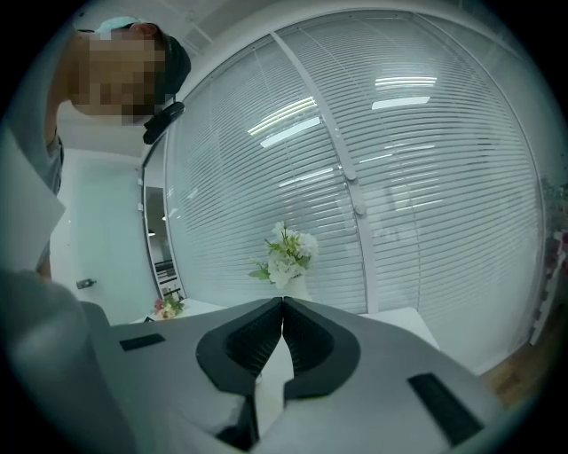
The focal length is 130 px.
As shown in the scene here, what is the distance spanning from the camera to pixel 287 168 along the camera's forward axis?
446 mm

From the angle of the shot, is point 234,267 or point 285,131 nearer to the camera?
point 285,131

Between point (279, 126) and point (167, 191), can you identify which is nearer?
point (279, 126)

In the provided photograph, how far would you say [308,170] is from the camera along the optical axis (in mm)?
416

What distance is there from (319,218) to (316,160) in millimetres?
190

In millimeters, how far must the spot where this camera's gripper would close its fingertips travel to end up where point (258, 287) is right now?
462

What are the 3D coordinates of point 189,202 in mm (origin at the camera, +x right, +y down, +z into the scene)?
(-557, -155, 687)

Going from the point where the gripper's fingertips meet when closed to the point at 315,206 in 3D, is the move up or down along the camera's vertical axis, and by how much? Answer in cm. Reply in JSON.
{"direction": "up", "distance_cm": 12.5}

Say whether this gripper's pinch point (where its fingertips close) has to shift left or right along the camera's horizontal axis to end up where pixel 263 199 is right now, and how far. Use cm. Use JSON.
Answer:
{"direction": "left", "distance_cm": 7.1}

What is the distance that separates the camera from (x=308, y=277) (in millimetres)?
437

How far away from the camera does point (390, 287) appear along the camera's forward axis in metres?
0.324

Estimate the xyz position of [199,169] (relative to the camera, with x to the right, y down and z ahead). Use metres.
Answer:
(-0.478, -0.334, 0.645)

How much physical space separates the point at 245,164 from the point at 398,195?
1.835 ft

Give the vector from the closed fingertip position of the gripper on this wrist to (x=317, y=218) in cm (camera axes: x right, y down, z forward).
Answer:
(11.2, -8.5, 30.8)

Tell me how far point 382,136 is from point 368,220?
269 millimetres

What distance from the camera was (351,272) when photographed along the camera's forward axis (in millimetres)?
376

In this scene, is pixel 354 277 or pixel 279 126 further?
pixel 279 126

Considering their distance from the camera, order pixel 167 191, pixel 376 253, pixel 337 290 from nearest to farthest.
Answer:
1. pixel 376 253
2. pixel 337 290
3. pixel 167 191

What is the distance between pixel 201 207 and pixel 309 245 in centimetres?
64.5

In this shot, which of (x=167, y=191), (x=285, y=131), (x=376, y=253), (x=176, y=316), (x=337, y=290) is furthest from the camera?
(x=167, y=191)

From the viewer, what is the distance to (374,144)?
32.3 centimetres

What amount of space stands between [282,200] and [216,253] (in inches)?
16.54

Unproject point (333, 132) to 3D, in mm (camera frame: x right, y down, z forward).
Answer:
(160, -313, 364)

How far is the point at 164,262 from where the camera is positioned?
4.892ft

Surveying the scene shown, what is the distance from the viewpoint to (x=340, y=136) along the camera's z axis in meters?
0.357

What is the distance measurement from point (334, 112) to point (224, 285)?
2.831 feet

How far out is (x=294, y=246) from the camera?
0.753 feet
